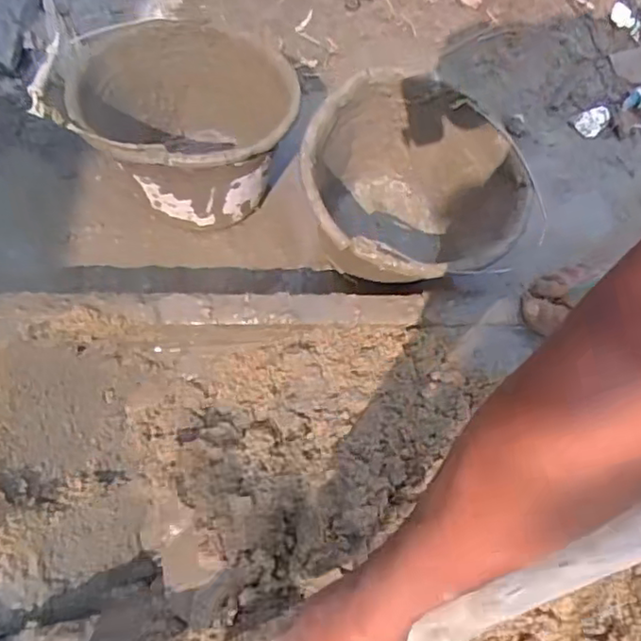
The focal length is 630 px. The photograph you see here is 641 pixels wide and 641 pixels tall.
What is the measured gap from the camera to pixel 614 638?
24.55 inches

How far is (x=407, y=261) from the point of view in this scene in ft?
2.475

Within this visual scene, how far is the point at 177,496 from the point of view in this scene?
0.721 metres

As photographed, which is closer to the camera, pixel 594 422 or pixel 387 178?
pixel 594 422

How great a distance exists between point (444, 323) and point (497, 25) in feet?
2.328

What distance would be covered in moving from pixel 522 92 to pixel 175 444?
855mm

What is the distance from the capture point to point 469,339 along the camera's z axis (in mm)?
799

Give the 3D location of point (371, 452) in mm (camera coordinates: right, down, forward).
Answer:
(60, 151, 713)

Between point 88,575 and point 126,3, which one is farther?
point 126,3

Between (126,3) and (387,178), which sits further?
(126,3)

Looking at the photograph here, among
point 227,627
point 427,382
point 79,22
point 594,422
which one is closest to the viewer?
point 594,422

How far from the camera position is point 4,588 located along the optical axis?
0.729 meters

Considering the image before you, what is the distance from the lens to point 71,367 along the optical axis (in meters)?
0.840

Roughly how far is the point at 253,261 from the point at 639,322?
2.527 ft

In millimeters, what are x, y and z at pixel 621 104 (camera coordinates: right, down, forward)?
(555, -396, 1128)

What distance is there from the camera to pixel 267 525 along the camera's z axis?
69.9cm

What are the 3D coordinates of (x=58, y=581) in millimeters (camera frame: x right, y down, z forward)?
(-312, 312, 762)

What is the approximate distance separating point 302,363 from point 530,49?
794 mm

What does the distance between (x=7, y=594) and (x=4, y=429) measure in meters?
0.191

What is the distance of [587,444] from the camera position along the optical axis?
0.289m

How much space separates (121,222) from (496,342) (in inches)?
23.26

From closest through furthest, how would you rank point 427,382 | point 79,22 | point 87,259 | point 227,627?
point 227,627 < point 427,382 < point 87,259 < point 79,22

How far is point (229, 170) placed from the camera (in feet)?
2.740
